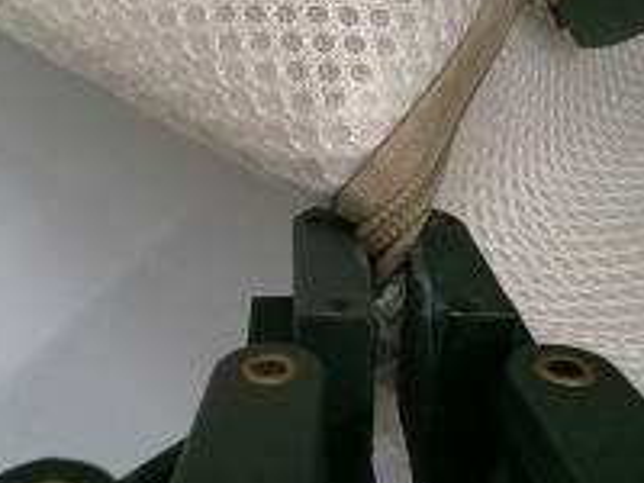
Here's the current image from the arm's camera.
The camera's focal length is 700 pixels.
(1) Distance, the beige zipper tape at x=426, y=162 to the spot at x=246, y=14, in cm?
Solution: 4.0 centimeters
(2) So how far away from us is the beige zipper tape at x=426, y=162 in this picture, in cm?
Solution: 10.0 centimeters
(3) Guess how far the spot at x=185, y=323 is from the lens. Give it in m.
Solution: 0.141 meters
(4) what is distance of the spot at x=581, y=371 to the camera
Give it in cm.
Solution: 7.4 centimeters
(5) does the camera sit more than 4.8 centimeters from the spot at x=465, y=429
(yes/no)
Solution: Yes
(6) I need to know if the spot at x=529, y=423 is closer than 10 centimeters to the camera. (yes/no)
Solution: Yes
